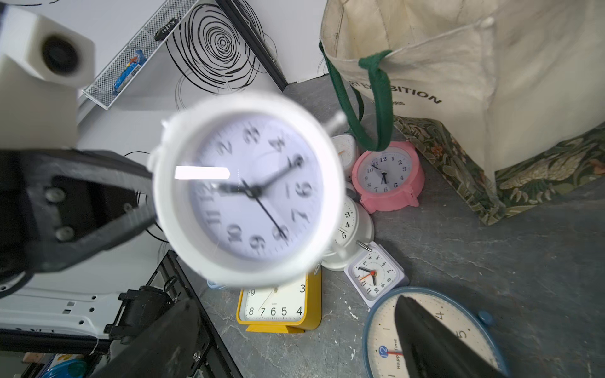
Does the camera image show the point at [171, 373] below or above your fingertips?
Below.
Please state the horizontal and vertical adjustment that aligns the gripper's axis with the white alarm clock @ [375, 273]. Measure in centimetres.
10.3 cm right, 13.3 cm down.
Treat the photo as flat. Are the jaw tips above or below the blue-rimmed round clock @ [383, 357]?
Above.
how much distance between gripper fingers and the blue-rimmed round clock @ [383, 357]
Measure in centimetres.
20.5 cm.
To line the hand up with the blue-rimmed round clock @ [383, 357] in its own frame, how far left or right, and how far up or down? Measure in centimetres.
9.4 cm right, 16.9 cm down.
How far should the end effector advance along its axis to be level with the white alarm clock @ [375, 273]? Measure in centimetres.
14.3 cm.
